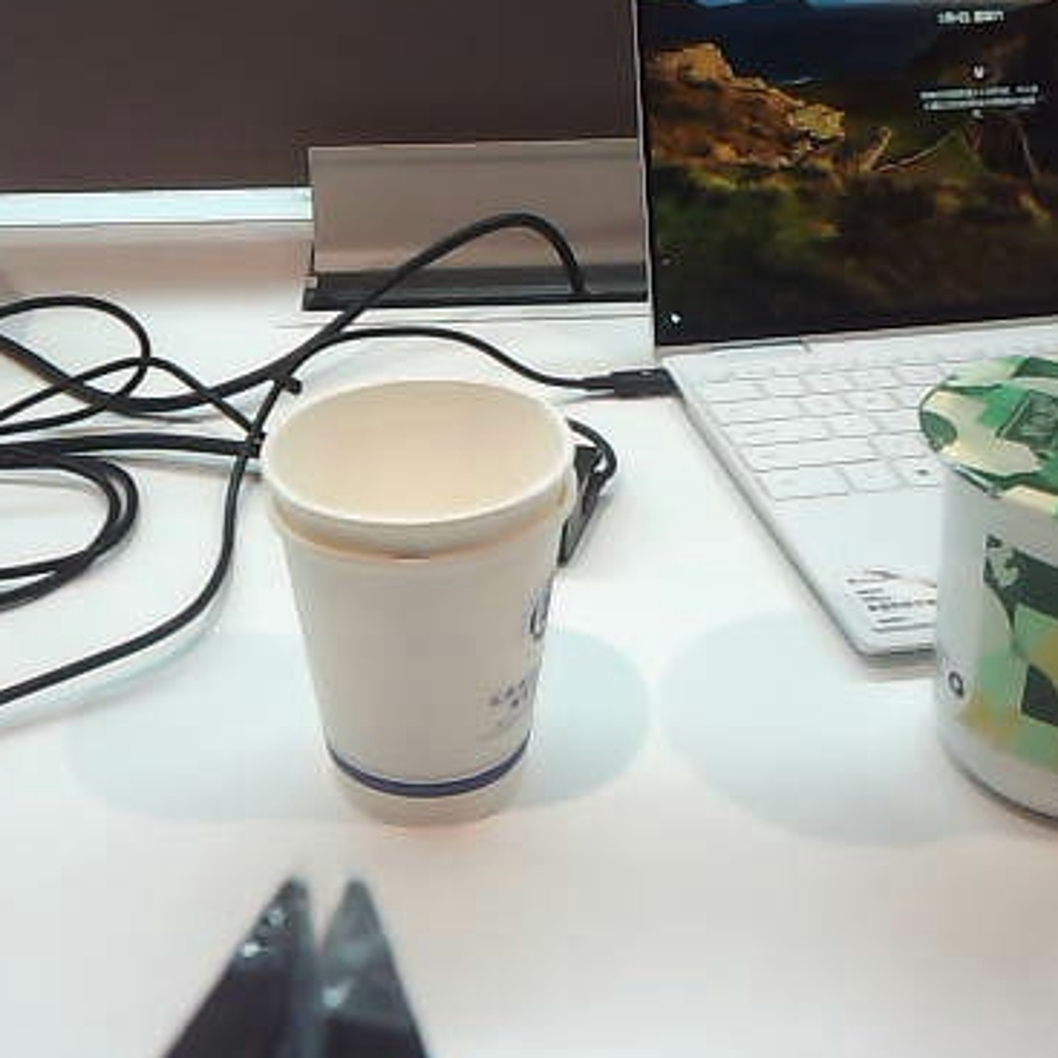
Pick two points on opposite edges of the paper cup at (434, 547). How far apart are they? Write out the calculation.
True span ~ 10.6 cm
Edge pixels: (427, 383), (446, 812)
Span in pixels = sqrt((446 - 427)**2 + (812 - 383)**2) = 429 px
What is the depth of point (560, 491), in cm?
29.4
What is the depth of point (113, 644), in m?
0.395
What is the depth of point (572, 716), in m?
0.362
